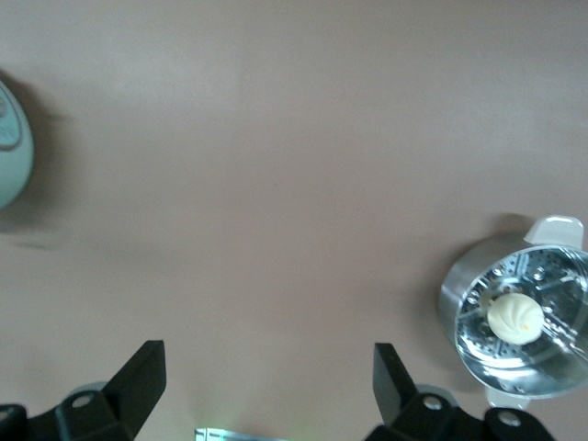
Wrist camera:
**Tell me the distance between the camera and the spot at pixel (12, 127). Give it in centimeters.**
Roughly 51.1 cm

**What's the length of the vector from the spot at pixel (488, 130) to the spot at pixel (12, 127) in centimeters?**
Roughly 69.7 cm

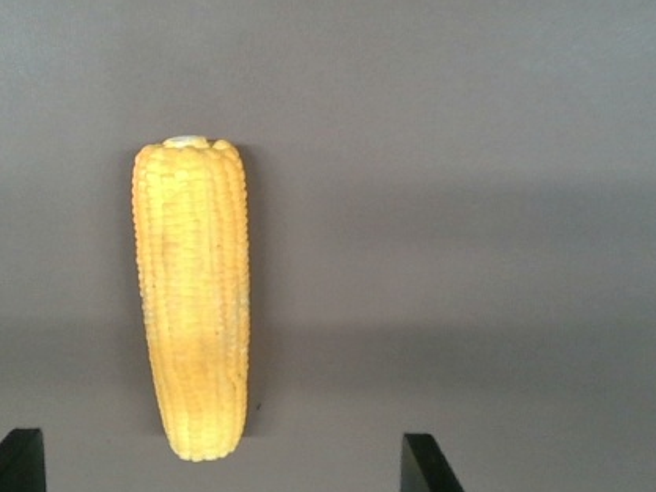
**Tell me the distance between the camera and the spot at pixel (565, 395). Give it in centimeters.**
Roughly 33.9 cm

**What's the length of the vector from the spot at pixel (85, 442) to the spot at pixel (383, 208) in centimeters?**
Roughly 20.5 cm

